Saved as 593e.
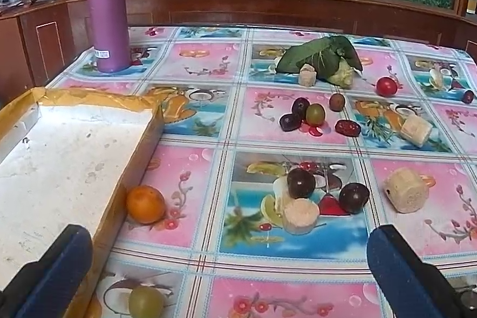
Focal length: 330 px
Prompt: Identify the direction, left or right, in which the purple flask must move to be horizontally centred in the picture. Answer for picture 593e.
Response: right

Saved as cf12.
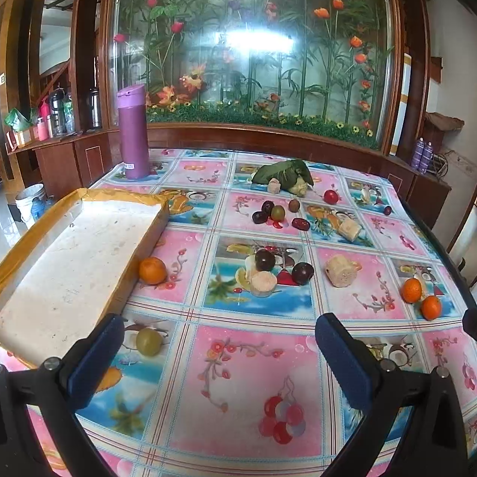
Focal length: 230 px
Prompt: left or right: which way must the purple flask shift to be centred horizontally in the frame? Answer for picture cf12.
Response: right

